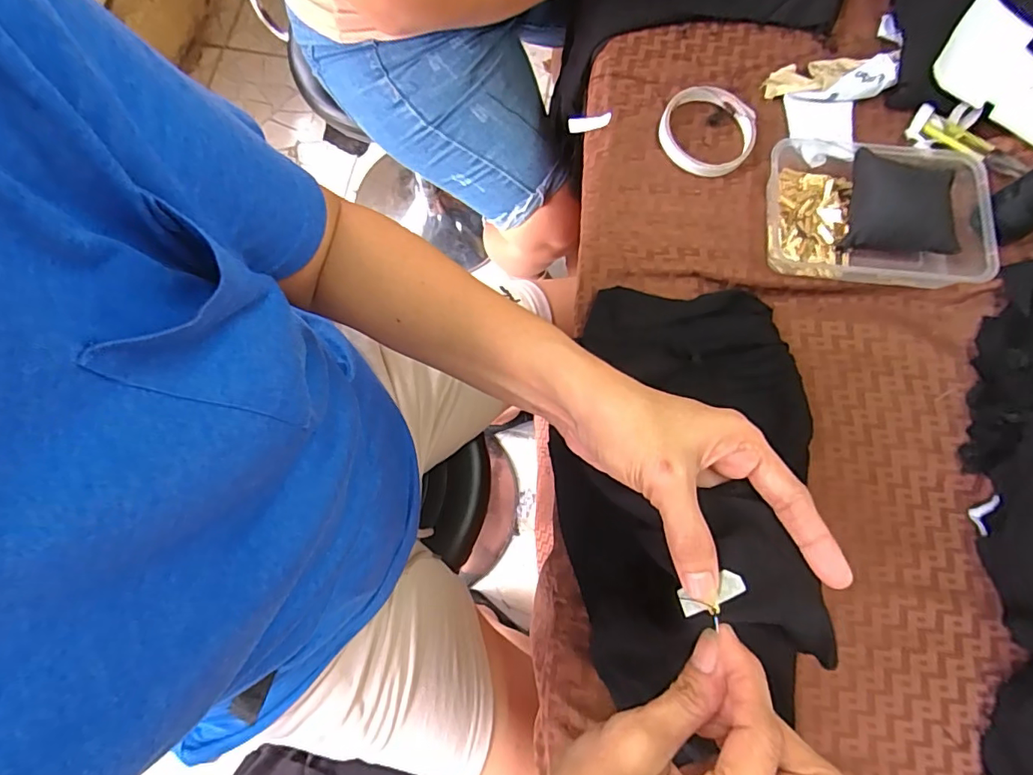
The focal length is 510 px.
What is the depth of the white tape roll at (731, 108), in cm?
46.2
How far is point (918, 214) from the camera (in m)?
0.41
